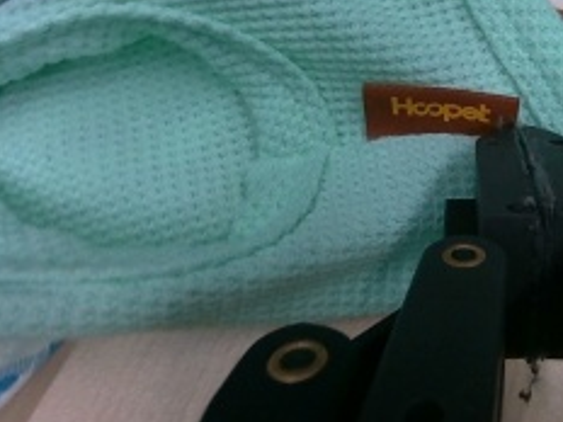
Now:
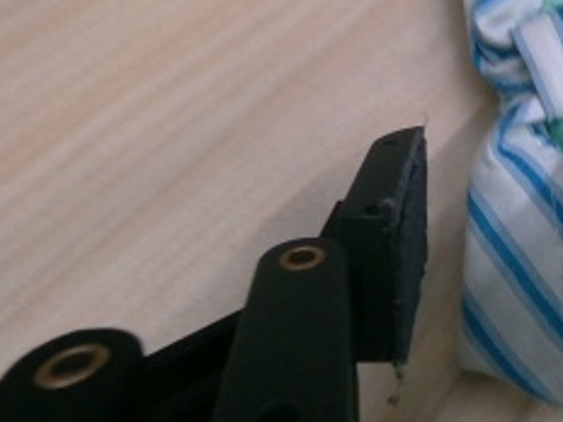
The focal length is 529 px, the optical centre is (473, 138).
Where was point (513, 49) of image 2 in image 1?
out of view
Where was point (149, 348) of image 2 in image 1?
out of view
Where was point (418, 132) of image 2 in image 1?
out of view
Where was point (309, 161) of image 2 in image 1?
out of view
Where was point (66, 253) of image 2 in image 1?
out of view
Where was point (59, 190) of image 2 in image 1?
out of view
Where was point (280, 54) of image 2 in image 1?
out of view
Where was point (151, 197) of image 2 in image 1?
out of view
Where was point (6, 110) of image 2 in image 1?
out of view
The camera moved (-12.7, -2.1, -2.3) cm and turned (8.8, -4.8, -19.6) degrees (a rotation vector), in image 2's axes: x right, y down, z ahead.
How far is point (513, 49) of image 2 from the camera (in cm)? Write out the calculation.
Match in image 1: out of view, so can't triangulate
Depth ~ 12.3 cm
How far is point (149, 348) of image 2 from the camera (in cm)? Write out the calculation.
Match in image 1: out of view, so can't triangulate
Depth ~ 11.1 cm
